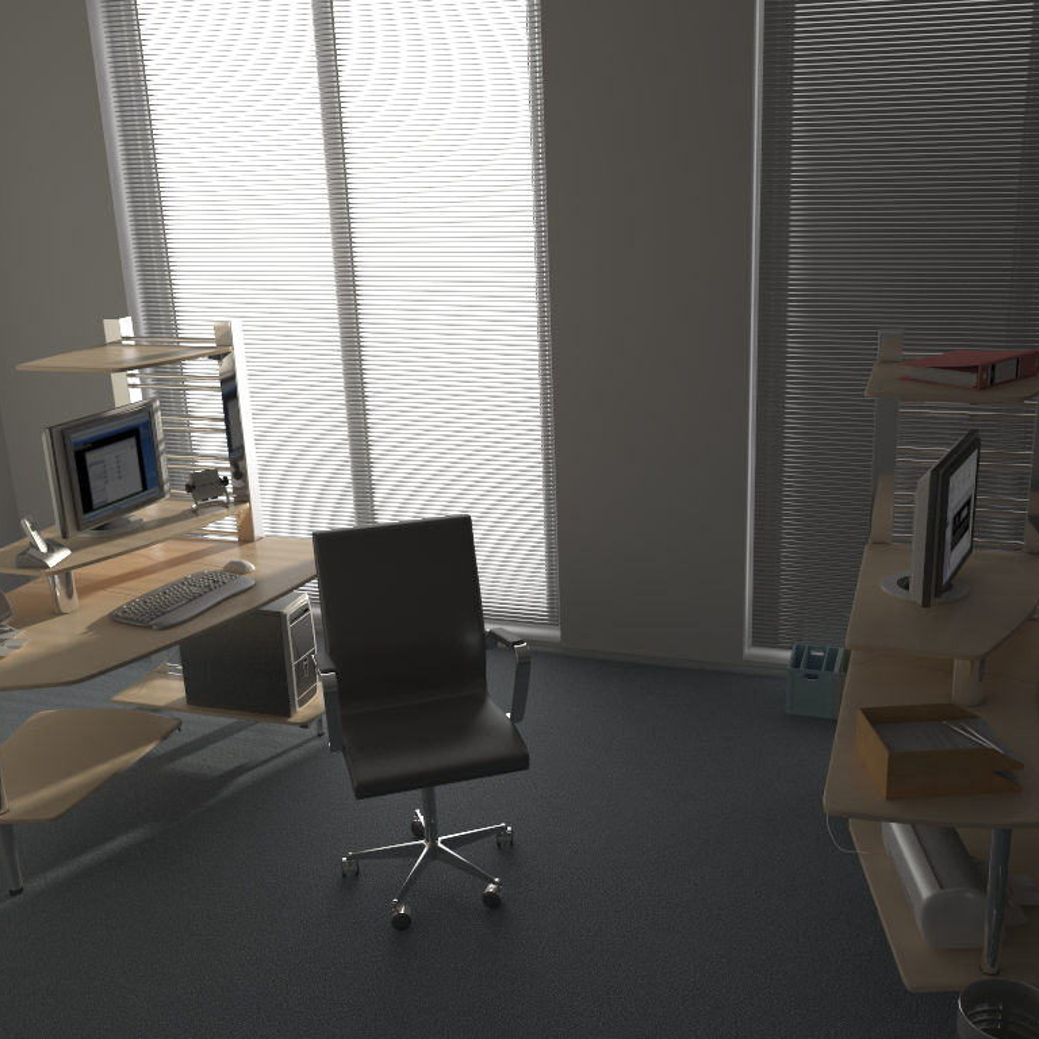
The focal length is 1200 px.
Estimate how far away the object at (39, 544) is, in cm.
387.8
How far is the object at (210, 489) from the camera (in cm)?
441.9
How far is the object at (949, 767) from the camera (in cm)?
276.0
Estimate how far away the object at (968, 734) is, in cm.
276.5
